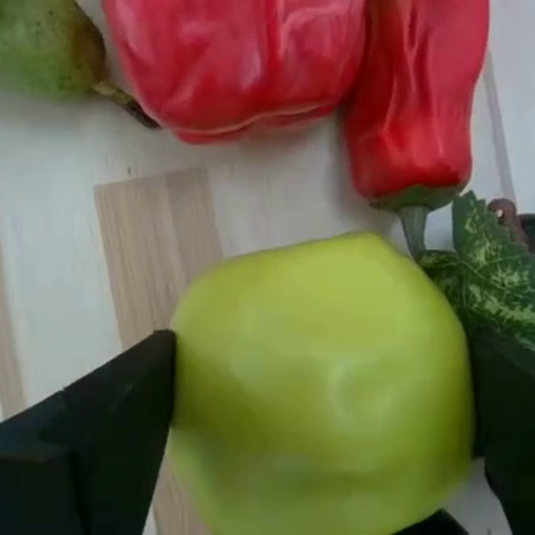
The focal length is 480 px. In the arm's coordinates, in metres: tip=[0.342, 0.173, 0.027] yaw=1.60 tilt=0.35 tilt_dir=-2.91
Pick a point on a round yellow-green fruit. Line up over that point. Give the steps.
Round yellow-green fruit: pixel (323, 390)
Spot straight below the gripper: (310, 351)
Error right in the image ≈ 0.002 m
Error up in the image ≈ -0.001 m
Image right, in the arm's axes = (cos(yaw), sin(yaw)) = (cos(1.60), sin(1.60)) = (-0.029, 1.000)
Image up, in the arm's axes = (-sin(yaw), cos(yaw)) = (-1.000, -0.029)
Move = error right × image right + error up × image up = 0.002 × (-0.029, 1.000) + (-0.001) × (-1.000, -0.029) = (0.001, 0.002) m
Goal = tip + move = (0.342, 0.173) + (0.001, 0.002) = (0.343, 0.175) m
Distance to move = √(0.001² + 0.002²) = 0.002 m
Lined up before the move (within 0.02 m)? 0.002 < 0.02, so yes
